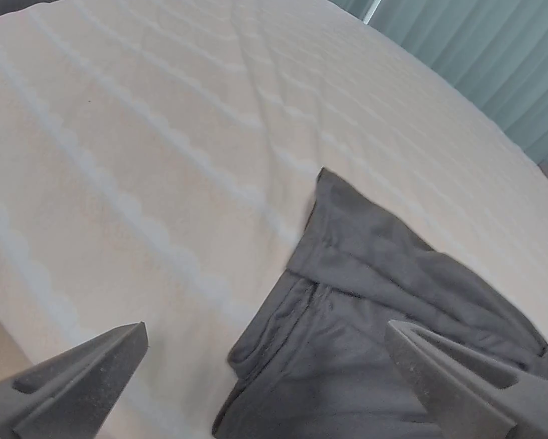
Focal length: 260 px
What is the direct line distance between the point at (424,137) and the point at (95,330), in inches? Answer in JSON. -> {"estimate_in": 21.8}
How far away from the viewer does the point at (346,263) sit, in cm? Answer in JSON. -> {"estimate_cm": 20.0}
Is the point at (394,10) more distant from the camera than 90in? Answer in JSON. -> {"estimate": false}
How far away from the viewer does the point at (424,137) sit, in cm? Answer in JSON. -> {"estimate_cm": 44.7}
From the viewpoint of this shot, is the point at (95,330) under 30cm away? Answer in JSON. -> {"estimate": true}
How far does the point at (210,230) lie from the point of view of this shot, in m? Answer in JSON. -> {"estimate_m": 0.186}
